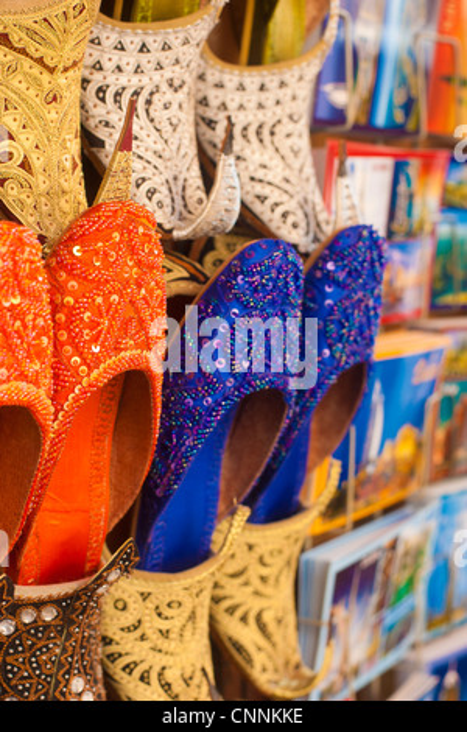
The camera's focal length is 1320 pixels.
Q1. distance from camera to the orange slipper at pixel 98,387 (cm)? No need to be exact.
A1. 75

